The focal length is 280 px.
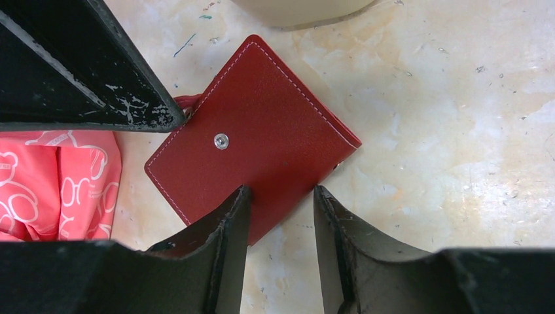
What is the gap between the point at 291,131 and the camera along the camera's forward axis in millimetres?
143

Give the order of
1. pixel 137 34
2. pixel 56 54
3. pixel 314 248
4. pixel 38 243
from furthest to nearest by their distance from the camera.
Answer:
pixel 137 34
pixel 314 248
pixel 56 54
pixel 38 243

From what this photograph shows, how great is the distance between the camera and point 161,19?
214mm

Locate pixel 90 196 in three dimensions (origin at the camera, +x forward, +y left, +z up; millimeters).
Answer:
(210, 143, -30)

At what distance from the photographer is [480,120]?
0.126 metres

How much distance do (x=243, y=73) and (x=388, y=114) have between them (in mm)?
77

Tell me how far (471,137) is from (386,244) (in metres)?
0.085

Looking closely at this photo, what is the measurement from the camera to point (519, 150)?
12.0 centimetres

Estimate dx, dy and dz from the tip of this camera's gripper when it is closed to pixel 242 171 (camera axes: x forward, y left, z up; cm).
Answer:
(0.3, 2.1, 1.2)

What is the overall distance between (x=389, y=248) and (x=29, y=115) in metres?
0.125

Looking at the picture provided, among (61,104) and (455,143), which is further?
(455,143)

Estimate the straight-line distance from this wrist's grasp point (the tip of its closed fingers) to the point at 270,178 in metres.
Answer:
0.010

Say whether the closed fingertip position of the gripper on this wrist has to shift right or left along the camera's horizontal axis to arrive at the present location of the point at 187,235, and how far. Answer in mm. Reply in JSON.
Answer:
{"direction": "left", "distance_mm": 28}

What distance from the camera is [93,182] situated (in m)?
0.208

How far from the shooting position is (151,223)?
8.62 inches

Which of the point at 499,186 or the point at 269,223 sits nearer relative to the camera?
the point at 499,186

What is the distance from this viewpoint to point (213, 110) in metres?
0.151

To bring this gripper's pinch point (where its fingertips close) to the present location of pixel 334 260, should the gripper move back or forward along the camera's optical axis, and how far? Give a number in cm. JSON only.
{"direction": "back", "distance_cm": 6.0}

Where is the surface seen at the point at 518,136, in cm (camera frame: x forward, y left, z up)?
(12.1, -10.2, 0.9)

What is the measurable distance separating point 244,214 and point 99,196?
0.154 m

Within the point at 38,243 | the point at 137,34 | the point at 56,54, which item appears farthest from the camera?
the point at 137,34

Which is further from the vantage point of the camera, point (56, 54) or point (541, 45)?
point (541, 45)

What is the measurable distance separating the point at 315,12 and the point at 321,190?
0.090m

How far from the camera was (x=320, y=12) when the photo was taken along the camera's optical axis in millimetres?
143

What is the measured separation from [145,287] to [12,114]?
9.6 centimetres

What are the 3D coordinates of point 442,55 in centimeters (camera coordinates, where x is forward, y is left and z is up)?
(13.3, -7.6, 4.8)

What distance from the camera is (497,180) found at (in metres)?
0.124
